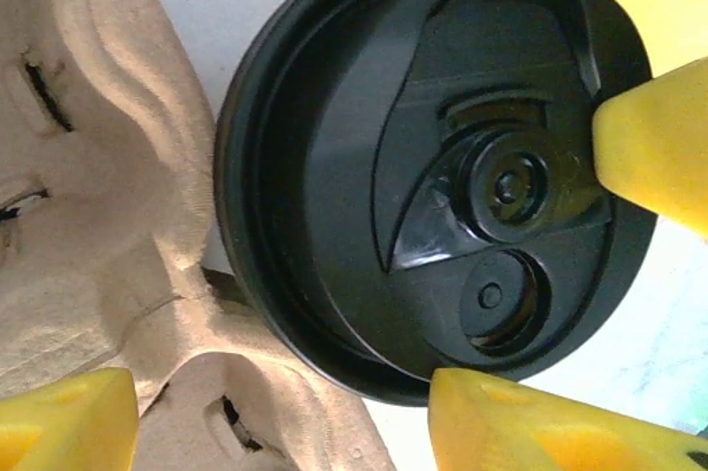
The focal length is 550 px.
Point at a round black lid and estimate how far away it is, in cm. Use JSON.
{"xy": [419, 221], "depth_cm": 8.4}
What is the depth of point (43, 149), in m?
0.140
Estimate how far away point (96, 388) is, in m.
0.081
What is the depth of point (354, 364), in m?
0.094
